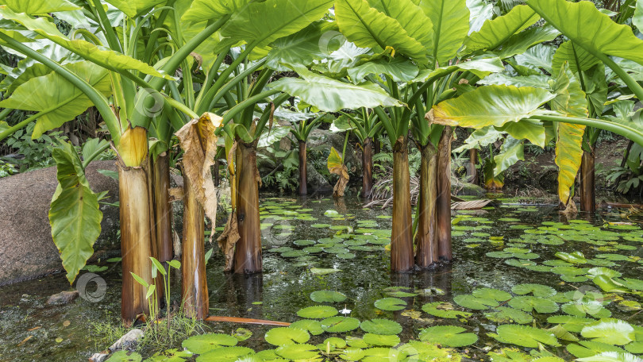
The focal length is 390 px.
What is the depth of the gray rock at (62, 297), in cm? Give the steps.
Edge pixels: (46, 301), (78, 293)
Physical span: about 12.7 cm
Span in pixels = sqrt((78 - 46)^2 + (301 - 293)^2) = 33 px
Depth = focal length * physical span / span in pixels = 390 * 12.7 / 33 = 150.1 cm
